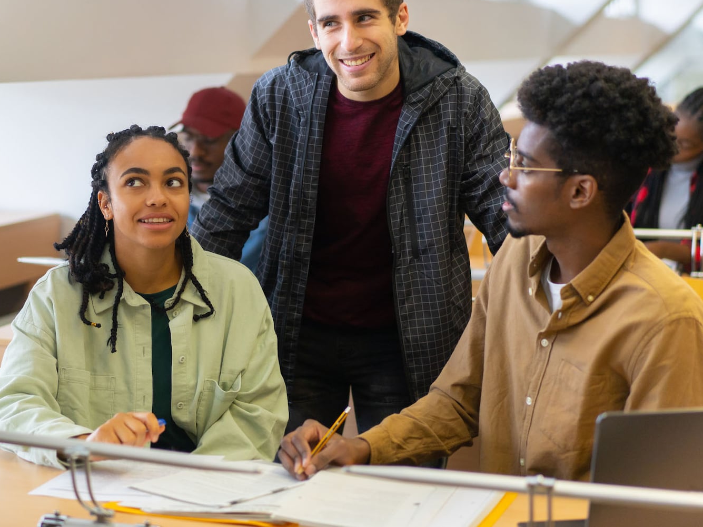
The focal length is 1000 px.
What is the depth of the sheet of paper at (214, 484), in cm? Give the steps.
Opposite edges: (135, 489), (298, 482)
Physical size ≈ 25.6 cm
Size in the image = √((298 - 135)² + (489 - 482)²) = 163 px
Depth = focal length · physical size / size in the image = 1000 · 25.6 / 163 = 157.1 cm
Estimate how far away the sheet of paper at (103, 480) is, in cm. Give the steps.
Opposite edges: (30, 493), (178, 469)
Physical size ≈ 24.0 cm
Size in the image = √((178 - 30)² + (493 - 469)²) = 150 px
Depth = focal length · physical size / size in the image = 1000 · 24.0 / 150 = 160.0 cm
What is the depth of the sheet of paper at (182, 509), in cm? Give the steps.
Opposite edges: (120, 506), (278, 501)
Physical size ≈ 23.2 cm
Size in the image = √((278 - 120)² + (506 - 501)²) = 158 px
Depth = focal length · physical size / size in the image = 1000 · 23.2 / 158 = 146.8 cm
